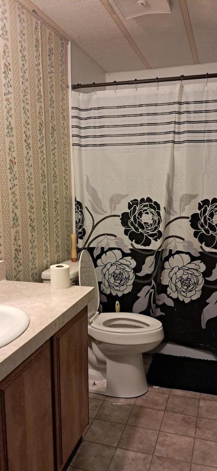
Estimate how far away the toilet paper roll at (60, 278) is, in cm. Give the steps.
Opposite edges: (60, 263), (60, 289)
Actual span ≈ 11.4 cm
Span in pixels = 289 - 263 = 26 px
Focal length ≈ 370 px
Depth = focal length · actual span / span in pixels = 370 · 11.4 / 26 = 162.2 cm
